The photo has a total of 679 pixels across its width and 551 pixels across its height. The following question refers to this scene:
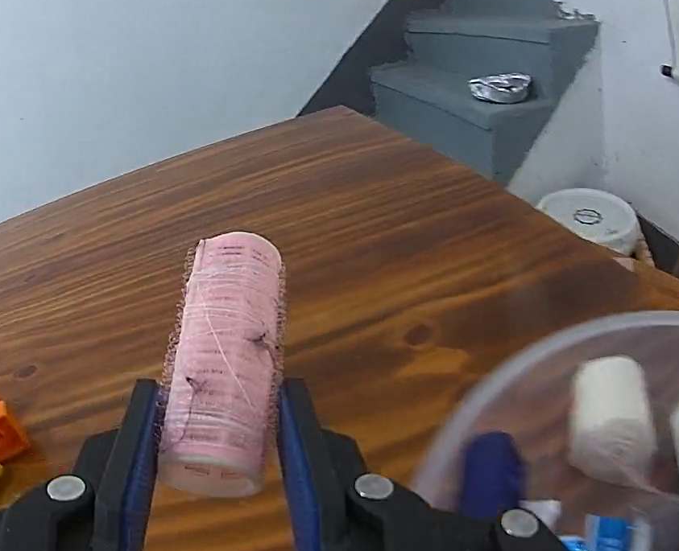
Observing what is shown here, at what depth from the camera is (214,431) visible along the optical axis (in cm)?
10.0

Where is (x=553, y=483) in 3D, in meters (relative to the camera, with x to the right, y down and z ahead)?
(0.098, 0.088, 0.189)

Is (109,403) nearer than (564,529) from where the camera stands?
No

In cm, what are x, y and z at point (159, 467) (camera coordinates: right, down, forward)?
(-3.8, 4.3, 9.9)

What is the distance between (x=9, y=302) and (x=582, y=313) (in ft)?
1.713

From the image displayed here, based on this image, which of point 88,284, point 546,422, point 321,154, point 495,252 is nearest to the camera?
point 546,422

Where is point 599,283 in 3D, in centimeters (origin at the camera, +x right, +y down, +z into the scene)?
(17.4, 0.5, 29.7)

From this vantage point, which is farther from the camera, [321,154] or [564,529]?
[321,154]

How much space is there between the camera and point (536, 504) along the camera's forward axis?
0.171 metres

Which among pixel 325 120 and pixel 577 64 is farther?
pixel 577 64

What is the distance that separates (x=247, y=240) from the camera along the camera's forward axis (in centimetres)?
13.7

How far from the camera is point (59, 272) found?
1.564 ft

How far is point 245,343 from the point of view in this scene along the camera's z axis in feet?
0.379

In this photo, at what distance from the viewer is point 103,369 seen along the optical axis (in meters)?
0.317

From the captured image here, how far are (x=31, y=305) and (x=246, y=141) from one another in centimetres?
43.0

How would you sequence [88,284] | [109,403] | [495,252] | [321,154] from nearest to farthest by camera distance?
1. [109,403]
2. [495,252]
3. [88,284]
4. [321,154]

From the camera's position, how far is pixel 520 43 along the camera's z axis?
1250 mm

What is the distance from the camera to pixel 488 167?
129.3 cm

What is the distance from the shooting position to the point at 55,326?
37.8cm

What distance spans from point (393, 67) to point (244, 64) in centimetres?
59.5

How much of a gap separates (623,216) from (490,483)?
1.233m

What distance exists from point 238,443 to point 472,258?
280mm

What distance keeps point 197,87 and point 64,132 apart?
1.857 ft
